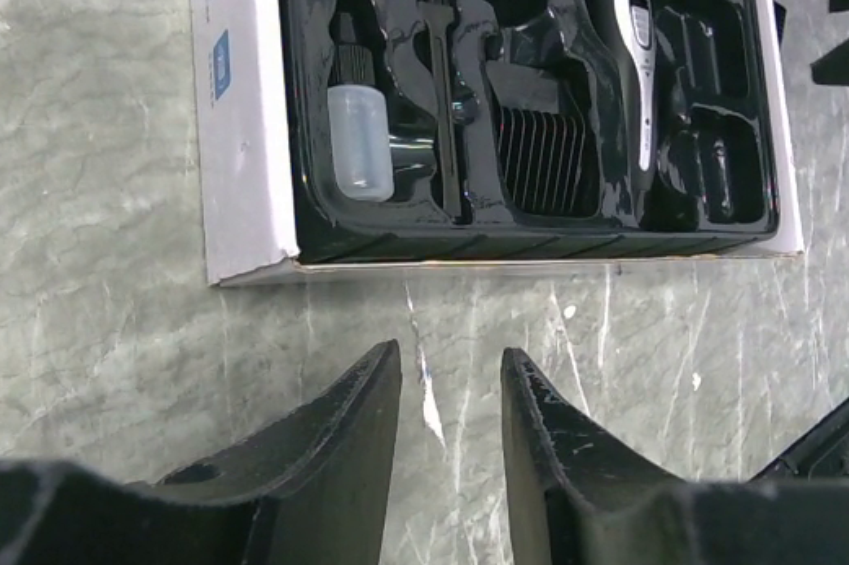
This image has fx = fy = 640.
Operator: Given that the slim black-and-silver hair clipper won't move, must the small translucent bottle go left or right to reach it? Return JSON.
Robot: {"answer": "right"}
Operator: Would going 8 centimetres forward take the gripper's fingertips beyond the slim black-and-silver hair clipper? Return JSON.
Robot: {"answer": false}
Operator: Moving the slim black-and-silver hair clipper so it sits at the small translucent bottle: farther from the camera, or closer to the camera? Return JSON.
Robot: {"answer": "closer"}
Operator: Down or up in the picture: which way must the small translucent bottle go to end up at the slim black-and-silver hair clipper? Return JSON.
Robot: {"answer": "up"}
